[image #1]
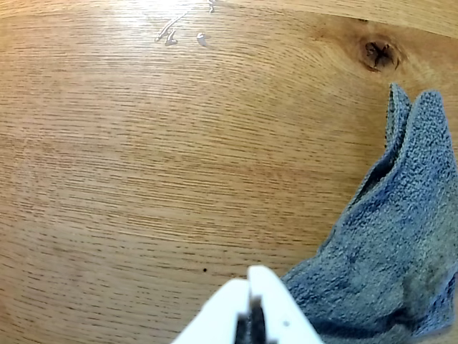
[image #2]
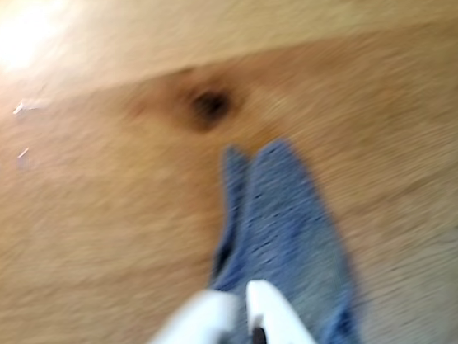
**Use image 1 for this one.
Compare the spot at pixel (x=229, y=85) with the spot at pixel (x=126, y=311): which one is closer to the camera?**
The spot at pixel (x=126, y=311) is in front.

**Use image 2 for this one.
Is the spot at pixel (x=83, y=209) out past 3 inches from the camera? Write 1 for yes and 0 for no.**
1

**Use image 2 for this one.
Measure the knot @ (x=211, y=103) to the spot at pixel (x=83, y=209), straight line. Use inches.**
About 2.3 inches, straight-line.

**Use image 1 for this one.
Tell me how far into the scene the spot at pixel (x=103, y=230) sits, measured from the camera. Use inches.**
That's 4.9 inches.

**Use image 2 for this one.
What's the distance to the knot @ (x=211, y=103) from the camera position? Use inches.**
5.2 inches, roughly.

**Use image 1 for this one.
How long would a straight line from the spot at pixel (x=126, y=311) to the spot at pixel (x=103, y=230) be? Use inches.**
~1.4 inches

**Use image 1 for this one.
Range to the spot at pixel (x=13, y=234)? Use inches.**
Roughly 4.8 inches.

